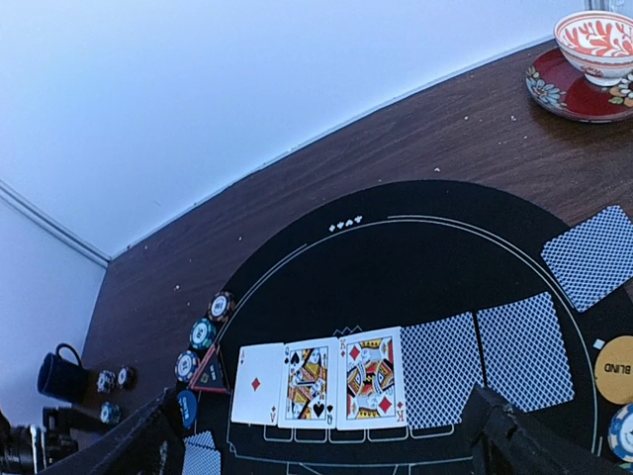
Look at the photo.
approach-axis distance from fingertips to the card near x=370, y=390: 118 millimeters.
the card near x=370, y=390 lateral offset from jaws: 38 millimeters right.
